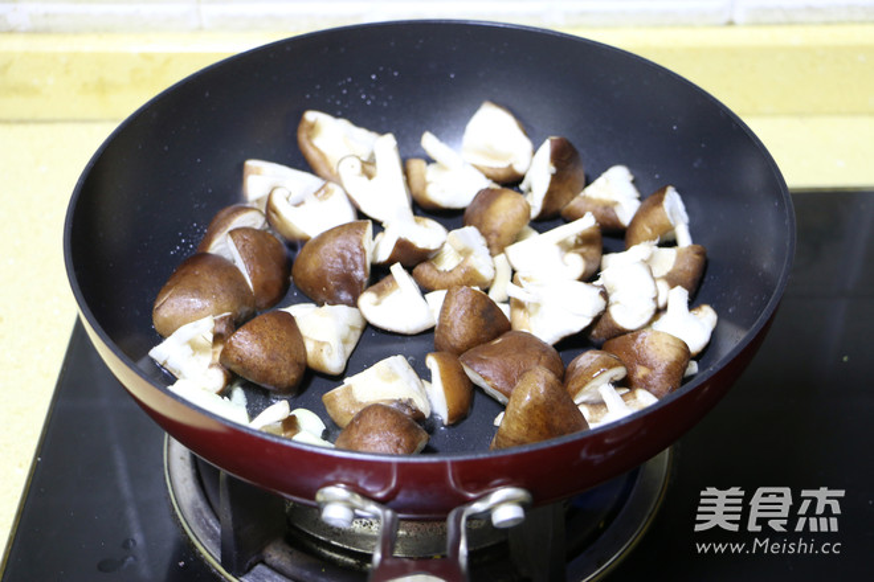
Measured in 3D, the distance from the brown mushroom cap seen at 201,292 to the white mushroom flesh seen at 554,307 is 5.6 inches.
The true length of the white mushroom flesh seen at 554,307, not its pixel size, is 1.5 inches.
